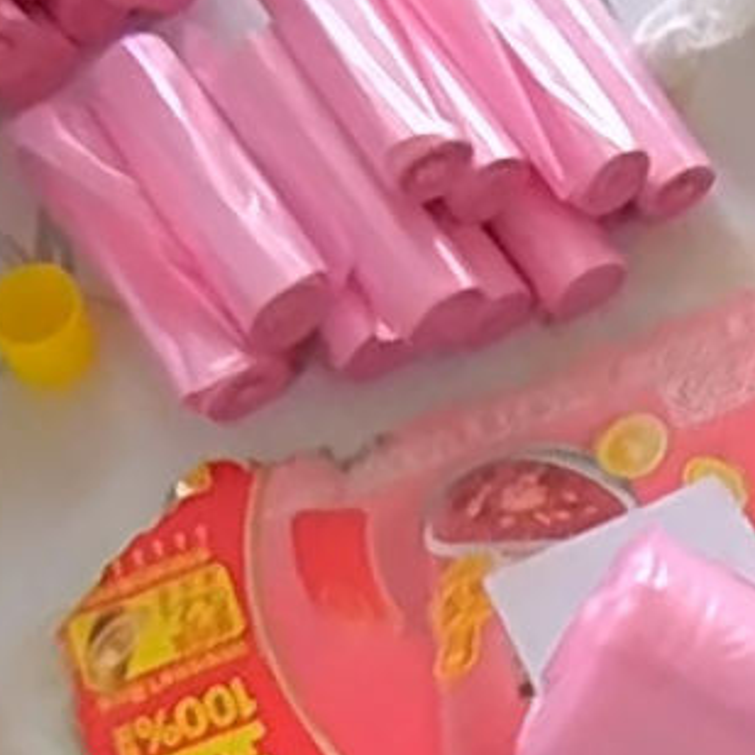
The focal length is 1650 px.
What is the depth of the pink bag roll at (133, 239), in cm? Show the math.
Endpoints: (19, 115), (256, 407)
Actual span ~ 12.1 cm
Span in the image = sqrt((256 - 19)**2 + (407 - 115)**2) = 376 px
Depth = focal length * actual span / span in the image = 1650 * 12.1 / 376 = 53.1 cm
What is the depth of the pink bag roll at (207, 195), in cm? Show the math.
Endpoints: (110, 47), (312, 335)
Actual span ~ 11.5 cm
Span in the image = sqrt((312 - 110)**2 + (335 - 47)**2) = 352 px
Depth = focal length * actual span / span in the image = 1650 * 11.5 / 352 = 53.9 cm
